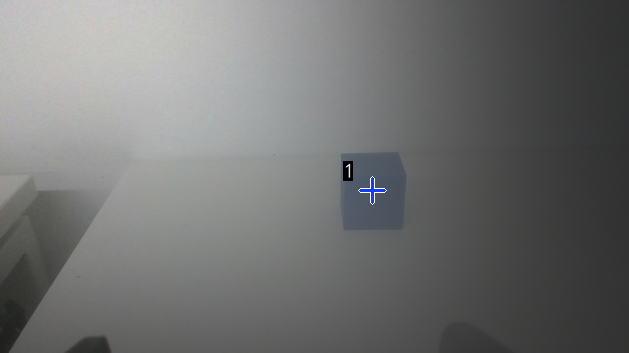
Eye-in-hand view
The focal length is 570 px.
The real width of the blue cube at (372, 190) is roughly 0.051 meters.
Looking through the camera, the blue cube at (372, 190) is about 0.455 meters away.
